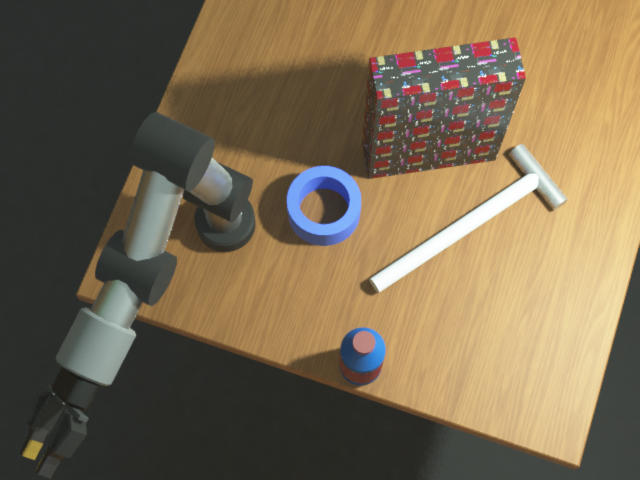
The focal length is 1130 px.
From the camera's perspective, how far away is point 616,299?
5.458 feet

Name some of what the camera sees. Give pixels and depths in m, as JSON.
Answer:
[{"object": "box", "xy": [440, 106], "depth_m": 1.520}, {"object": "hammer", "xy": [477, 217], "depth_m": 1.679}]

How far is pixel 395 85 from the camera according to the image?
147.5cm

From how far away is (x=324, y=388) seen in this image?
2.52m

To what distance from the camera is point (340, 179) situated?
167.4cm

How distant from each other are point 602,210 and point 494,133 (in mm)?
219

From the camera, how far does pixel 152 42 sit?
280.5cm

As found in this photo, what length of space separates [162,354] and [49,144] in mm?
595

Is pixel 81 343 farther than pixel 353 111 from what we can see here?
No

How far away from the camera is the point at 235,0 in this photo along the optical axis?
6.004 ft

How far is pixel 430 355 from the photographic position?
1635 mm

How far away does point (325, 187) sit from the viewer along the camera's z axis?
171.7 cm

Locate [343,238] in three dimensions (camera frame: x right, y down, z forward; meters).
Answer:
(0.035, -0.002, 1.684)

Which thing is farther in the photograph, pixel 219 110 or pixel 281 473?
pixel 281 473

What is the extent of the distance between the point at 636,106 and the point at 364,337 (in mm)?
611

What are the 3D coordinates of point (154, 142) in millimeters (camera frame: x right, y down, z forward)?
(-186, -110, 1270)

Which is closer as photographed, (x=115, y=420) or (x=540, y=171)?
(x=540, y=171)

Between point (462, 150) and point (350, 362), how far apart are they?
0.37 meters
